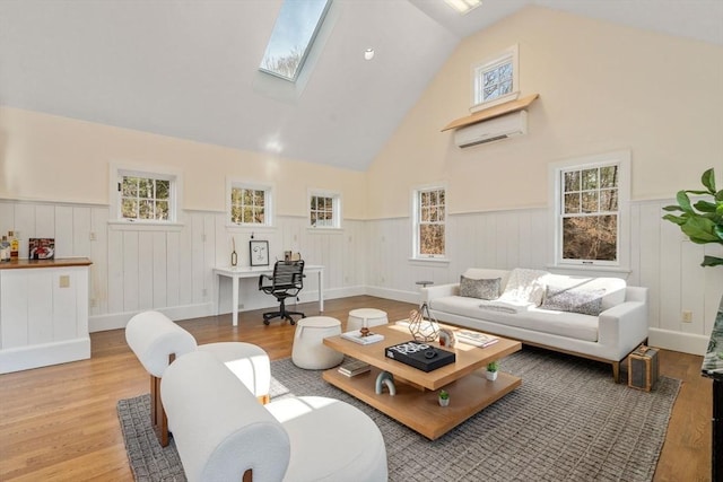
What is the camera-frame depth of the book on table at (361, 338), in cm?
278.6
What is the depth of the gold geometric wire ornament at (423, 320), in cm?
295.3
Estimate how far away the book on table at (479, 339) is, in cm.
277.5
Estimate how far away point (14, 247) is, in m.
3.699
